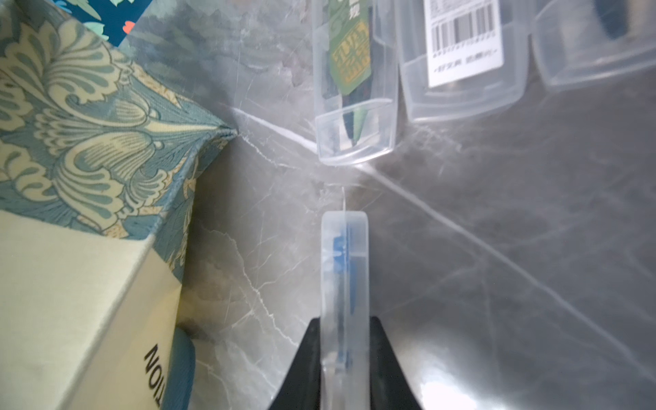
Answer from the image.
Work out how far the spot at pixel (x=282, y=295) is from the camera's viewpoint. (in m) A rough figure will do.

0.15 m

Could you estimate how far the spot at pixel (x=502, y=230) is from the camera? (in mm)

89 mm

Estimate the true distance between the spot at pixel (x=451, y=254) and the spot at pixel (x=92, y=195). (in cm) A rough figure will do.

19 cm

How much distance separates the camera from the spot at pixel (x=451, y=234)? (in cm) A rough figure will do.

10 cm

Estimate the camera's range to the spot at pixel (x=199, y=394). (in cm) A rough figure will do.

19 cm

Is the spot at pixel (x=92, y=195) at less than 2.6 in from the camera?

nope

